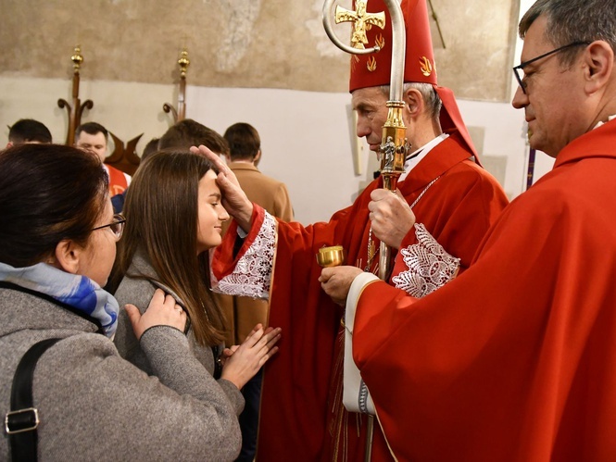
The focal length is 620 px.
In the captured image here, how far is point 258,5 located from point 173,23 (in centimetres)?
76

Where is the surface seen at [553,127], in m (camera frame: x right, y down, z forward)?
(0.55, -0.23, 1.39)

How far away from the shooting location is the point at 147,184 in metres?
1.83

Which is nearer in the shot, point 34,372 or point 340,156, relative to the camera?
point 34,372

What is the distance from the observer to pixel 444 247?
1.73 metres

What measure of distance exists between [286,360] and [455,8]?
4081 mm

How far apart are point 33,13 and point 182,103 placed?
1.56m

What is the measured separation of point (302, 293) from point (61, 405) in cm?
110

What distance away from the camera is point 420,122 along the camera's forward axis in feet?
6.62

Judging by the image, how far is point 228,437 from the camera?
1346 mm

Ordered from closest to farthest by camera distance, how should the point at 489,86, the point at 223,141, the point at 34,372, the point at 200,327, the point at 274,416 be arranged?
1. the point at 34,372
2. the point at 200,327
3. the point at 274,416
4. the point at 223,141
5. the point at 489,86

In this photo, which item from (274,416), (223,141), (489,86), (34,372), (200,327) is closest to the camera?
(34,372)

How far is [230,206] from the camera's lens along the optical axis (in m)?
2.14

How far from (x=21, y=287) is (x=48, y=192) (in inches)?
7.7

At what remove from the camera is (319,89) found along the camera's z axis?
17.5 ft

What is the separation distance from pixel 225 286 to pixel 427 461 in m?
1.04

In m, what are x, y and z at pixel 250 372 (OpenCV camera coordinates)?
(-0.17, 0.43, 1.88)

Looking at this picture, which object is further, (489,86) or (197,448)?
(489,86)

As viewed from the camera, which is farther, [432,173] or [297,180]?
[297,180]

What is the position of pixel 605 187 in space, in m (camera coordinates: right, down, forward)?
(0.56, -0.08, 1.15)

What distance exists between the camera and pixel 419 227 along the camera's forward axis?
5.51 ft

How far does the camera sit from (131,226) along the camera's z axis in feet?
5.97

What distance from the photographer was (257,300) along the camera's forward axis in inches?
127
